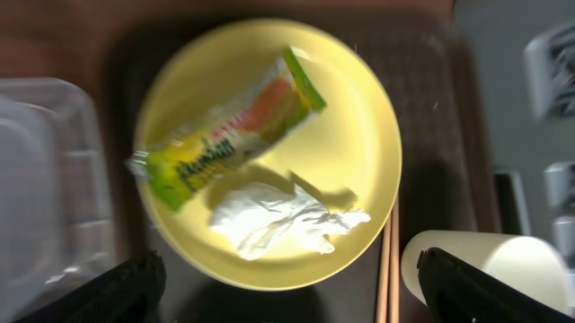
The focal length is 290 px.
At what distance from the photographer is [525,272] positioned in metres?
0.173

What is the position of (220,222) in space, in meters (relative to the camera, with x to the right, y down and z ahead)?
(-0.045, 0.039, 0.188)

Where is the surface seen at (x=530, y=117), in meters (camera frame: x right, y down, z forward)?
(0.188, -0.035, 0.225)

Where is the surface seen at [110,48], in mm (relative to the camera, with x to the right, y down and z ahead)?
(-120, -76, 195)

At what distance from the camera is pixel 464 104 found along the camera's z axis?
0.870 ft

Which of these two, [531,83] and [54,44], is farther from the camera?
[531,83]

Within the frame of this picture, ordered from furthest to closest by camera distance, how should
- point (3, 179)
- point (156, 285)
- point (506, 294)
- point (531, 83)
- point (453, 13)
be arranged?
point (453, 13), point (531, 83), point (3, 179), point (156, 285), point (506, 294)

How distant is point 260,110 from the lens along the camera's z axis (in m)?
0.205

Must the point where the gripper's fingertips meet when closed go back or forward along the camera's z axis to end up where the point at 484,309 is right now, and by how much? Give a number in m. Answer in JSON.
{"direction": "back", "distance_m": 0.029}

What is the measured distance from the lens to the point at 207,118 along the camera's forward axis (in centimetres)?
19.6

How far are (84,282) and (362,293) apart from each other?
0.648ft

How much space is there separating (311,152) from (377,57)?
0.337 ft

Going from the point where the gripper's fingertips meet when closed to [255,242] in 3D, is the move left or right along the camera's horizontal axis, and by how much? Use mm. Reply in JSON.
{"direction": "left", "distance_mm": 23}

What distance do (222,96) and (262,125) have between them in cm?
3.5

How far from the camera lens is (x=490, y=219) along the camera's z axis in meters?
0.261

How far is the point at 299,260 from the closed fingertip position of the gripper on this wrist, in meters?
0.127

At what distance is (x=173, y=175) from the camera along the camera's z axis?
7.08 inches

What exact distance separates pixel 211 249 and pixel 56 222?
96 mm

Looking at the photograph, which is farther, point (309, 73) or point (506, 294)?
point (309, 73)

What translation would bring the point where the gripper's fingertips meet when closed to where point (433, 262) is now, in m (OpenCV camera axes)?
(0.045, -0.003, -0.006)

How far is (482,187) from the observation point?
0.263 metres

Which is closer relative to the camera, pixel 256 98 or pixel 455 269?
pixel 455 269

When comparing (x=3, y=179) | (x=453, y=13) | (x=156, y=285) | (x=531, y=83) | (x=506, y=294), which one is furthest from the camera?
(x=453, y=13)

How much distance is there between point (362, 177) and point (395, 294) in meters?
0.101

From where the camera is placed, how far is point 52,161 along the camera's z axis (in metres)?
0.180

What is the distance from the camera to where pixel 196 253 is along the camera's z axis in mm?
189

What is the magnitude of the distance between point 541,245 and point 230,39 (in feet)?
0.775
